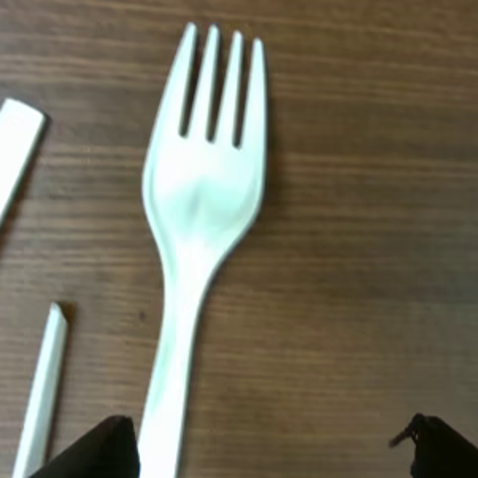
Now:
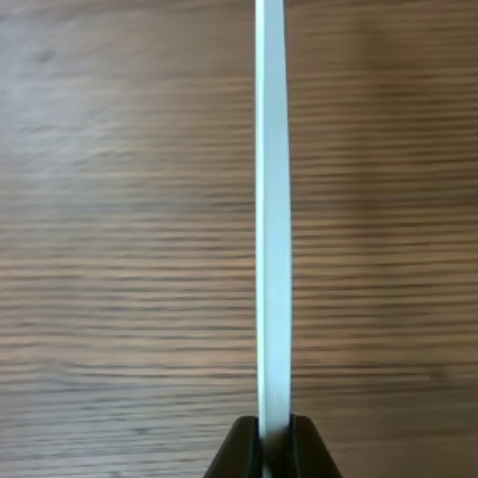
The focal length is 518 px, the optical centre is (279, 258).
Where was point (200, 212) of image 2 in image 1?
[269, 467]
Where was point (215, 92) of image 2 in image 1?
[299, 362]
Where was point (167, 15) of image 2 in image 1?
[266, 291]
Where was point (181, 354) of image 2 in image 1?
out of view
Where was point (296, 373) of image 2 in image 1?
out of view
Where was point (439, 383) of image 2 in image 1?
out of view
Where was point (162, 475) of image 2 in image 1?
out of view
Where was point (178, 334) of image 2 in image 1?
out of view
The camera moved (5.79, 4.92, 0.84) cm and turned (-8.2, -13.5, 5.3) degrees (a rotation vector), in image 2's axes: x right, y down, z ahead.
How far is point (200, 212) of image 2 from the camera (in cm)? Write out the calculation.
In image 1: (269, 467)
Lens distortion: small
Corrected for the turn = (269, 467) rotated by (8.2, 13.5, -5.3) degrees = (406, 384)
Parallax in x = 406 − 200 = 206 px
Pixels from centre = 406 − 279 = 127 px
Depth = (focal length × move right − pixels from centre × move ahead) ÷ parallax = (518 × 5.79 − 127 × 0.84) ÷ 206 = (2999.22 − 106.68) ÷ 206 = 2892.54 ÷ 206 = 14.0 cm
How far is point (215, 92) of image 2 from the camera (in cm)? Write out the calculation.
In image 1: (299, 362)
Lens distortion: small
Corrected for the turn = (299, 362) rotated by (8.2, 13.5, -5.3) degrees = (430, 281)
Parallax in x = 430 − 215 = 215 px
Pixels from centre = 430 − 279 = 151 px
Depth = (focal length × move right − pixels from centre × move ahead) ÷ parallax = (518 × 5.79 − 151 × 0.84) ÷ 215 = (2999.22 − 126.84) ÷ 215 = 2872.38 ÷ 215 = 13.4 cm
